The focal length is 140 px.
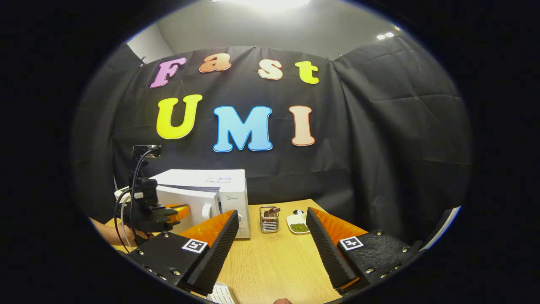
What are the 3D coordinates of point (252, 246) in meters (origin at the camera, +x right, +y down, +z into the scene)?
(-0.064, 0.359, 0.365)

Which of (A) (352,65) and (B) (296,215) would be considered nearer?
(B) (296,215)

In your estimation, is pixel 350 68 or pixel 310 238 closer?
pixel 310 238

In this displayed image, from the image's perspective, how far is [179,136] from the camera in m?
0.669

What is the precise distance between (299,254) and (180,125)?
91.8cm

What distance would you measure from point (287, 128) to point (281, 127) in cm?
4.1

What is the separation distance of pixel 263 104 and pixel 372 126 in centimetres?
71.4

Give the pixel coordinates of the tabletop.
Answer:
(274,261)

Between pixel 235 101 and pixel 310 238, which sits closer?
pixel 310 238

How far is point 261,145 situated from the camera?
0.784 m

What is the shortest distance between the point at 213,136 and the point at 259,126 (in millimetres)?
276

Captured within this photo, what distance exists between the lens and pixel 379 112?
0.601 metres

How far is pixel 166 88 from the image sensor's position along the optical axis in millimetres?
613

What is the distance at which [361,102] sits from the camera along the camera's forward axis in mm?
720

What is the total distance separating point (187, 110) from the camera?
0.672m

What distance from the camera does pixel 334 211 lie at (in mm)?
800

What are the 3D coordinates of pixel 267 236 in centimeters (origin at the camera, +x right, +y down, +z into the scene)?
(-1.5, 35.1, 42.9)

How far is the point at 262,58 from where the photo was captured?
0.771 meters
